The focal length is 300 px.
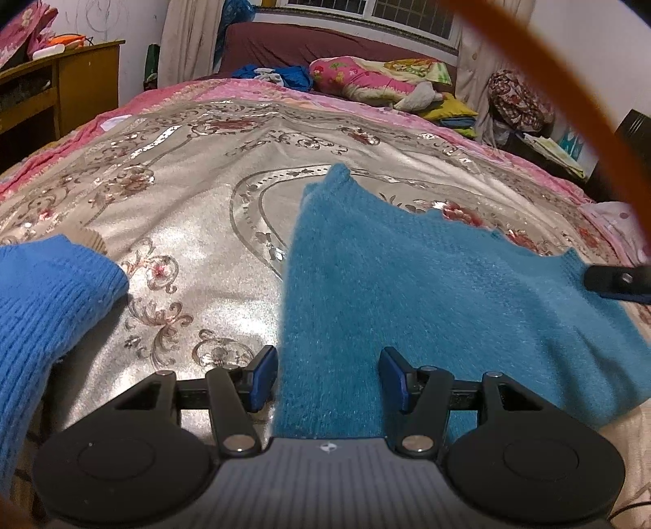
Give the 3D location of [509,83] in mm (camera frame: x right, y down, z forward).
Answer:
(1112, -1215, 1315)

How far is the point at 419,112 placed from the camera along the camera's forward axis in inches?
55.54

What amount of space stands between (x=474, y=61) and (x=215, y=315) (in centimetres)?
216.5

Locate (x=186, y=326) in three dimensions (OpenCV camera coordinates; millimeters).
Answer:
(-96, 30, 191)

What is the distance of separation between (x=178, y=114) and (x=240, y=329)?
0.637 m

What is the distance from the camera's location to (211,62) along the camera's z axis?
1.623 m

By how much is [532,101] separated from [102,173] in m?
2.043

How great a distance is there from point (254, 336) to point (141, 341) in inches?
3.11

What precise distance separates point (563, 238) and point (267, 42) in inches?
81.16

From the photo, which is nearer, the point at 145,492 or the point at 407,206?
the point at 145,492

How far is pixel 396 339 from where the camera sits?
0.168 metres

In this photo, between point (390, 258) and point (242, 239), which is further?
point (242, 239)

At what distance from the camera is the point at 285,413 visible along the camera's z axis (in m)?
0.128

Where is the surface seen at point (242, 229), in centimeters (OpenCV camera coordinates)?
(-8.1, -5.0, 28.1)

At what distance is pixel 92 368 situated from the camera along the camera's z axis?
0.478 feet

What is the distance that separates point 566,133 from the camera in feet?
4.233

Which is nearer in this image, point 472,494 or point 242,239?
point 472,494

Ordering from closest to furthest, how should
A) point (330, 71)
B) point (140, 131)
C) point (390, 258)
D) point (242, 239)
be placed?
point (390, 258) < point (242, 239) < point (140, 131) < point (330, 71)

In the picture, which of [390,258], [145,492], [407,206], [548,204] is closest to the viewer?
[145,492]

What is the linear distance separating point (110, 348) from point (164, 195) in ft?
0.689

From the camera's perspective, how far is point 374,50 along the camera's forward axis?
60.09 inches

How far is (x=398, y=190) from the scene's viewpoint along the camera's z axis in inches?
17.22

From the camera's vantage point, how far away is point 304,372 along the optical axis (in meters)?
0.141
